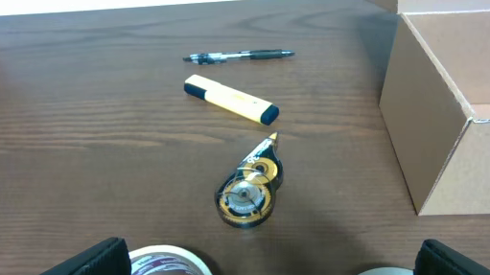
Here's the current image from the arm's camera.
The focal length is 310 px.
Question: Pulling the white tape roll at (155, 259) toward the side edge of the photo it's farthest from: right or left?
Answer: Right

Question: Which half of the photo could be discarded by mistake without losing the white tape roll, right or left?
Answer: Right

